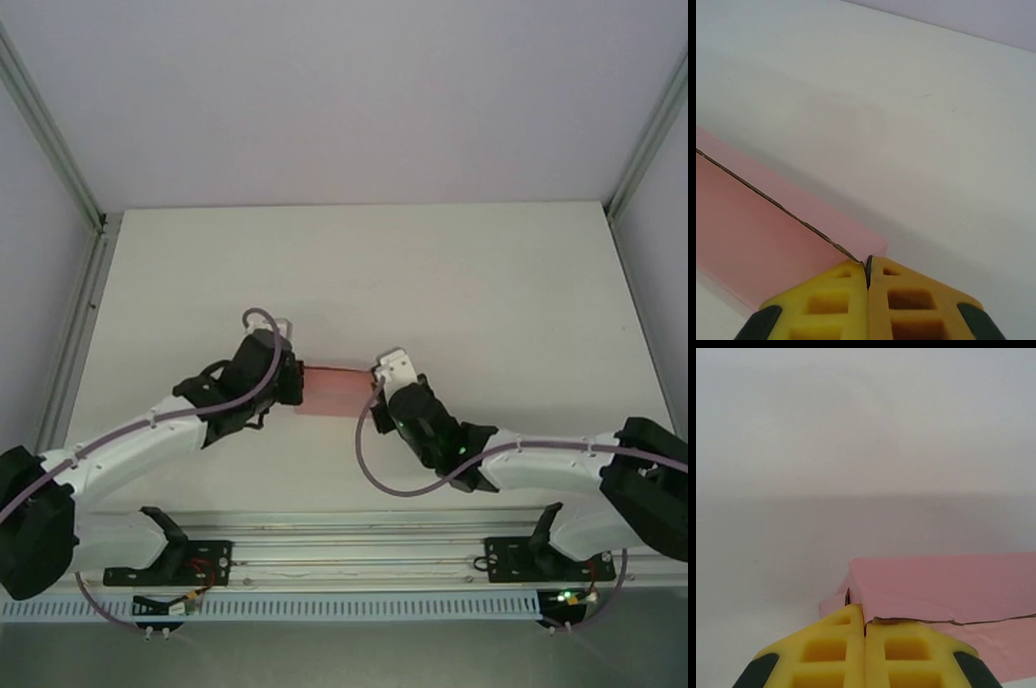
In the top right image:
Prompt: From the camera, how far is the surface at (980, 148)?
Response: ~30.0 cm

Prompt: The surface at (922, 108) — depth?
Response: ~33.8 cm

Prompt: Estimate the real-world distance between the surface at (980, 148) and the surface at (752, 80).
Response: ~28.6 cm

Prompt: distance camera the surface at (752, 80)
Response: ~34.6 cm

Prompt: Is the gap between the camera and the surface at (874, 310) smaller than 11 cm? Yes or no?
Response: yes

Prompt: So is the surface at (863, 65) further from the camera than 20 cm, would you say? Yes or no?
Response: yes

